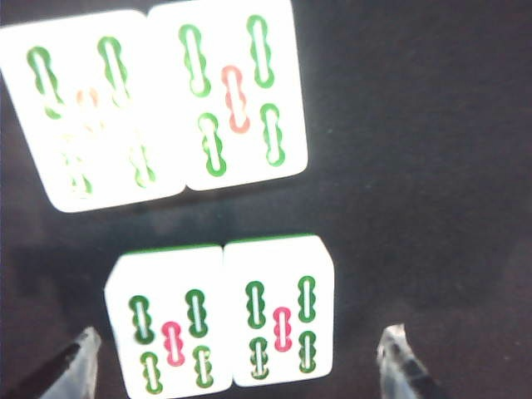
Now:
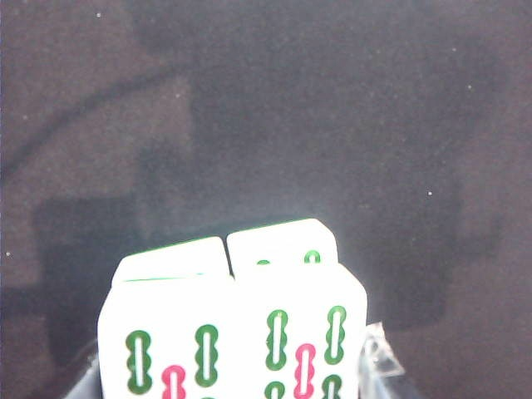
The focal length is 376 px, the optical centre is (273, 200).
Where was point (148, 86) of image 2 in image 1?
out of view
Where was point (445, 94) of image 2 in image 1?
out of view
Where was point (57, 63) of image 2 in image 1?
out of view
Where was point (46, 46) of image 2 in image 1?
out of view
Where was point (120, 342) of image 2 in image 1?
moved
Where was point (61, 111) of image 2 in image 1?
out of view
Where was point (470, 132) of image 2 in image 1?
out of view
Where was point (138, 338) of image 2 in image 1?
moved
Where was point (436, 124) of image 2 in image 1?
out of view
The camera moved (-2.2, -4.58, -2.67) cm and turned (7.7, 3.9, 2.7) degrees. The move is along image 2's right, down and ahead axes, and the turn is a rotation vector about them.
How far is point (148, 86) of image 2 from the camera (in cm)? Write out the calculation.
Match in image 1: out of view, so can't triangulate
Depth by eye ≈ 11.7 cm
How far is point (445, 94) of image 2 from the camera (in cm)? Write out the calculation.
Match in image 1: out of view, so can't triangulate
Depth by eye ≈ 13.8 cm
